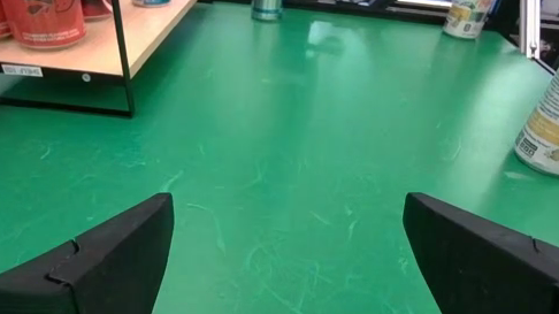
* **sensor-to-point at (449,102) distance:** 466 mm
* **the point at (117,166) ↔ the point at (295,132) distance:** 168 mm
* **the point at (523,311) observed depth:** 70 mm
